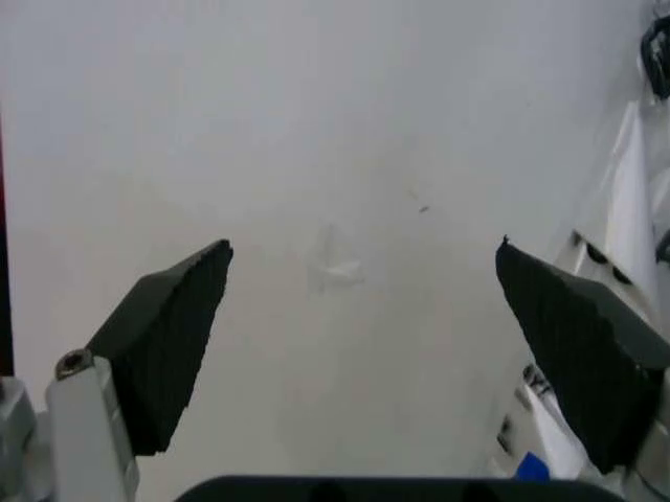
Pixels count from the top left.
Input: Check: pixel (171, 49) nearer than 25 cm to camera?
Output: Nope.
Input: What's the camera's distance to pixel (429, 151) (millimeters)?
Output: 419 mm.
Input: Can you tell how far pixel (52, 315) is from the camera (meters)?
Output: 0.470 m.
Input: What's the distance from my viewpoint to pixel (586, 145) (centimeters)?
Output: 40.8 cm.
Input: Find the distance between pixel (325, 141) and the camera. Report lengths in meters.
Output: 0.424 m.
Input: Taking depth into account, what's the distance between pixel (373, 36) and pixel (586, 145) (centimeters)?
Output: 27.5 cm.
